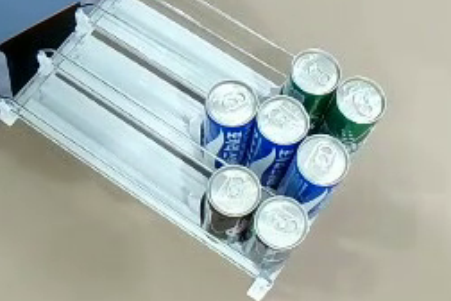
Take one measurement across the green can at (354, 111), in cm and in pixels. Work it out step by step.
True span ~ 4.8 cm
Opposite edges: (335, 97), (374, 126)
Apparent span = sqrt((374 - 335)**2 + (126 - 97)**2) = 49 px
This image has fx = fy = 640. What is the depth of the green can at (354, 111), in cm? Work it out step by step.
Depth = focal length * true span / apparent span = 640 * 4.8 / 49 = 62.7 cm
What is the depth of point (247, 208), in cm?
59.6
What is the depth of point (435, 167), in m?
0.727
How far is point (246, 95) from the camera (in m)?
0.618
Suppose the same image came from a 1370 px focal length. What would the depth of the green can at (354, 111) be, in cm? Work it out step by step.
Depth = focal length * true span / apparent span = 1370 * 4.8 / 49 = 134.2 cm
